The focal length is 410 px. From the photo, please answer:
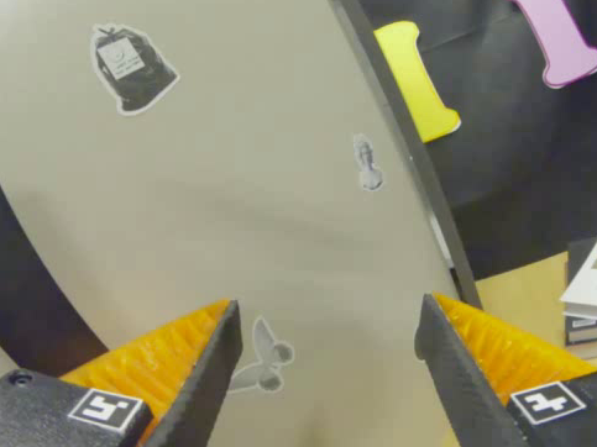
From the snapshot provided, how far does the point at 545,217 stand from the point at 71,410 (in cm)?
92.7

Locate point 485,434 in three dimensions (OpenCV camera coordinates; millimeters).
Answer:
(44, 63, 79)

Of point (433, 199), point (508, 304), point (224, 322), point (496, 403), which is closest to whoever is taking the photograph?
point (496, 403)

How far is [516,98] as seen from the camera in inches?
28.06

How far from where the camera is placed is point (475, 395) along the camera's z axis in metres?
0.090

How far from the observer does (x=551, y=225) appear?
2.537 ft

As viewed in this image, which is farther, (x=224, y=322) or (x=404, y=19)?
(x=404, y=19)

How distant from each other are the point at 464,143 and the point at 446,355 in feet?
2.500

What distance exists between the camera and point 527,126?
724 mm

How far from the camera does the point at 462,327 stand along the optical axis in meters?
0.124

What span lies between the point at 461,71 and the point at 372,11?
10.08 inches

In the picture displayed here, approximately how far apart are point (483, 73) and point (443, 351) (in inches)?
31.51

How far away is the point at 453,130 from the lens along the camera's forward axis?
77.2 cm

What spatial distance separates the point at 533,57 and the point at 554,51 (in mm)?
55

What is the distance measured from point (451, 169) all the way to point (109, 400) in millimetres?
829

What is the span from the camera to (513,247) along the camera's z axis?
2.664ft

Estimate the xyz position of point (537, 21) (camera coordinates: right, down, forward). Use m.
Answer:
(0.520, -0.469, 0.633)

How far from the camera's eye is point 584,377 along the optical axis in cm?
7.5

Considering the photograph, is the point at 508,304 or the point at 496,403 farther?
the point at 508,304

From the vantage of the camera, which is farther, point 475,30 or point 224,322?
point 475,30

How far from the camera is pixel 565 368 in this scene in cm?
8.7

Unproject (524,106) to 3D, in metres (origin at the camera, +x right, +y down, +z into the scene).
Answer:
(0.485, -0.264, 0.712)

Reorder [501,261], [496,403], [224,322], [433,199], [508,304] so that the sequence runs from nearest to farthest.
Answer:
[496,403] → [224,322] → [433,199] → [508,304] → [501,261]
